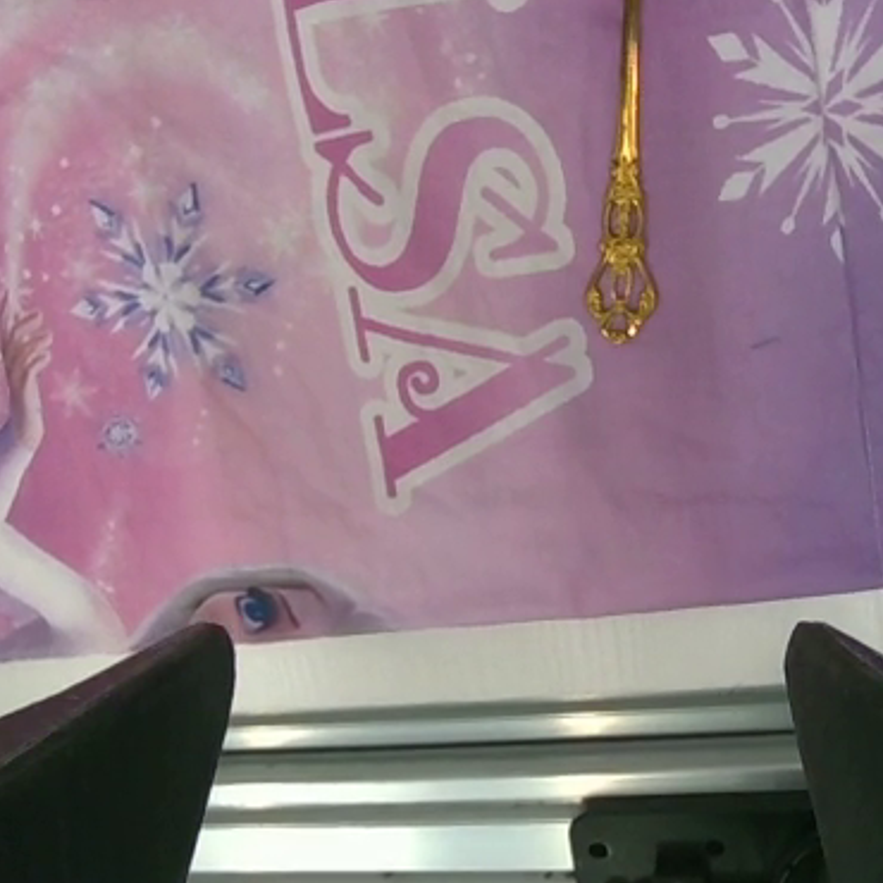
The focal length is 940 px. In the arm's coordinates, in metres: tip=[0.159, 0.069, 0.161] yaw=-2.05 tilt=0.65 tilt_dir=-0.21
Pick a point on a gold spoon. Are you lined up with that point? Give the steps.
Gold spoon: at (621, 287)
Spot straight below the gripper: (606, 461)
Error right in the image: about 0.003 m
Error up in the image: about 0.052 m
Image right, in the arm's axes = (cos(yaw), sin(yaw)) = (cos(-2.05), sin(-2.05)) = (-0.461, -0.887)
Image up, in the arm's axes = (-sin(yaw), cos(yaw)) = (0.887, -0.461)
Move = error right * image right + error up * image up = 0.003 * (-0.461, -0.887) + 0.052 * (0.887, -0.461) = (0.045, -0.027) m
New position = tip + move = (0.159, 0.069) + (0.045, -0.027) = (0.204, 0.042) m
Distance to move = sqrt(0.045^2 + (-0.027)^2) = 0.052 m
Lined up (within 0.02 m)? 0.052 >= 0.02, so no
